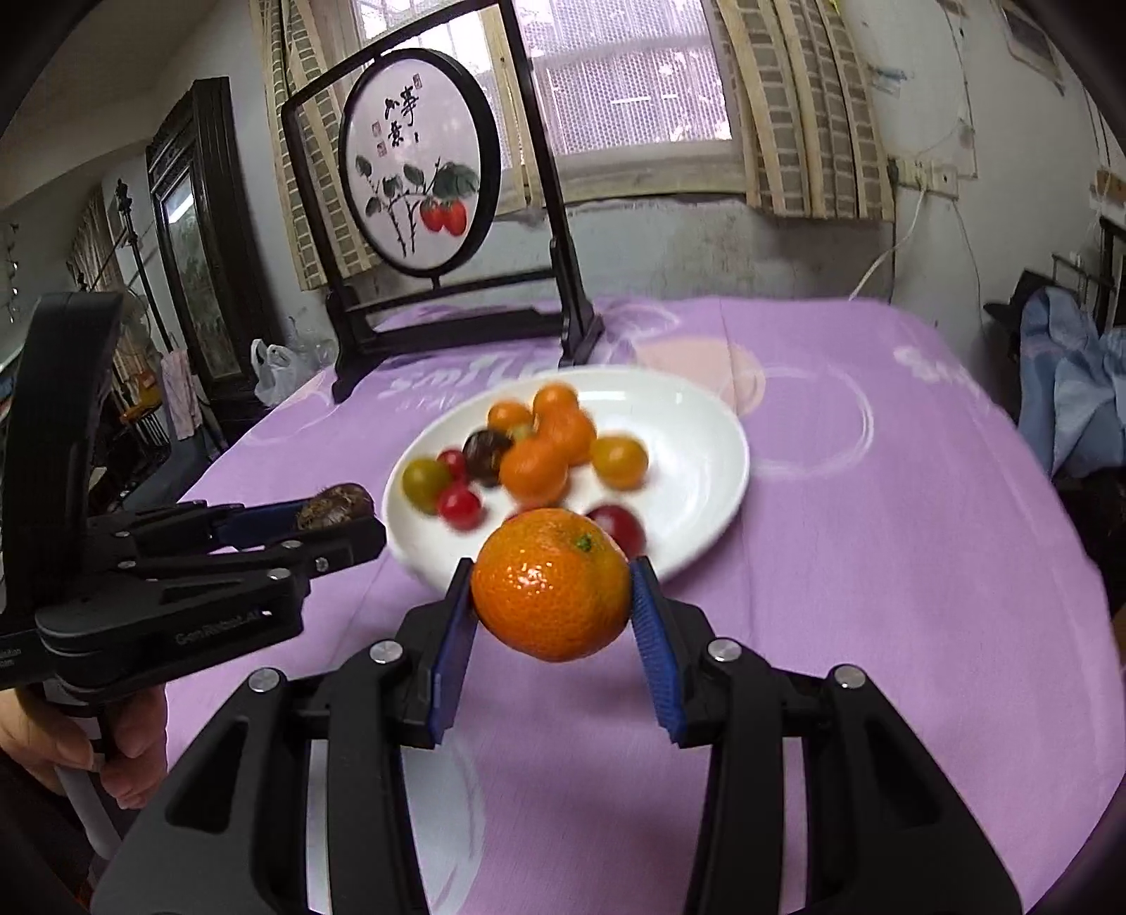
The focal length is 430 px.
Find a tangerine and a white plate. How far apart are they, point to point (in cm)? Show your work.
Tangerine: pixel (549, 583), depth ~ 9.8 cm
White plate: pixel (690, 497), depth ~ 27.4 cm
Offset across the image ~ 8.9 cm
Depth offset = 27.4 - 9.8 = 17.6 cm
Straight-line distance = sqrt(offset across the image**2 + depth offset**2) = sqrt(8.9**2 + 17.6**2) = 19.7 cm
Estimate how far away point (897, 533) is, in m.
0.204
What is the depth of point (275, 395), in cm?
107.9
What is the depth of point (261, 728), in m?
0.049
